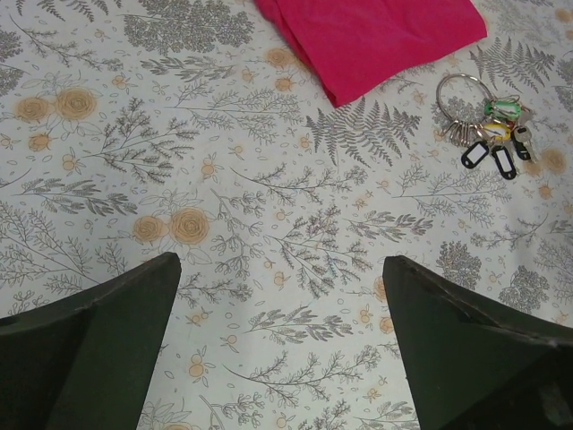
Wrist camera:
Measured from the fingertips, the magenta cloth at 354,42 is 38.5 cm away.
